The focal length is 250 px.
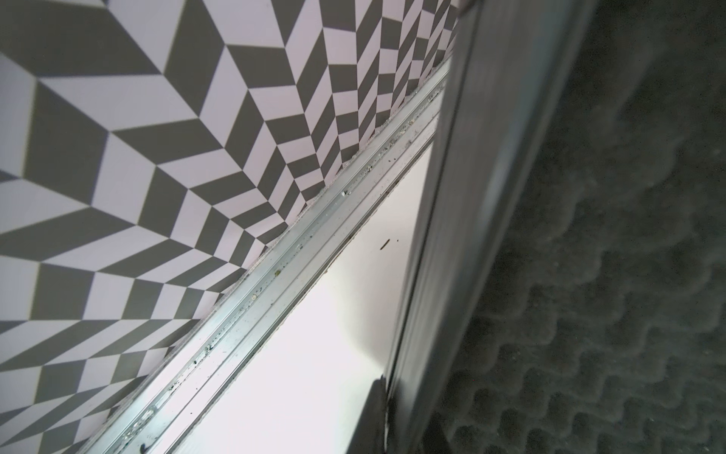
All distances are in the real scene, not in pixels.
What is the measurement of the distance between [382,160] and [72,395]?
10.80 inches

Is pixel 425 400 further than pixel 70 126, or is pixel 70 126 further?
pixel 70 126

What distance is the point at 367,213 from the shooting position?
23.9cm

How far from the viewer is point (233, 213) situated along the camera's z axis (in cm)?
17.6

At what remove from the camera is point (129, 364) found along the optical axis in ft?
0.583

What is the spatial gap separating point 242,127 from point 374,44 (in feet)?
0.371

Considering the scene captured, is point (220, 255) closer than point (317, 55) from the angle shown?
No

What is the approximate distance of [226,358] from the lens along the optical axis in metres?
0.201

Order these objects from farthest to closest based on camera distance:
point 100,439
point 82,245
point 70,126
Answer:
1. point 100,439
2. point 82,245
3. point 70,126

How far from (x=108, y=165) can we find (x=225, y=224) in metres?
0.078

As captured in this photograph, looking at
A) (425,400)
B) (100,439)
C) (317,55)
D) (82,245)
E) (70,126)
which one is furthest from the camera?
(100,439)

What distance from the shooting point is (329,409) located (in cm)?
18.4

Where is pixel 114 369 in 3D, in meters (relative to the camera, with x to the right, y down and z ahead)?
(-0.175, 0.086, 0.171)

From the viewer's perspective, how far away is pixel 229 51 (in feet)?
0.362

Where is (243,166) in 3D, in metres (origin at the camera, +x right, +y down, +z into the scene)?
(-0.080, -0.038, 0.157)

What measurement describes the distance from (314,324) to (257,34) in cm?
17.7

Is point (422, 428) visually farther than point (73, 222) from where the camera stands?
No

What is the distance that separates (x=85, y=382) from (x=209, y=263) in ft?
0.313

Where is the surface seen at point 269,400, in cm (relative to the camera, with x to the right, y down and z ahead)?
(-7.7, 11.7, 18.8)

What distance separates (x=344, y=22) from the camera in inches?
5.98

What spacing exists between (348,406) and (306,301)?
7.9cm

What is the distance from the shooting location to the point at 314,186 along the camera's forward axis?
0.230 m

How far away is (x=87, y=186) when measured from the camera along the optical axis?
0.099 meters
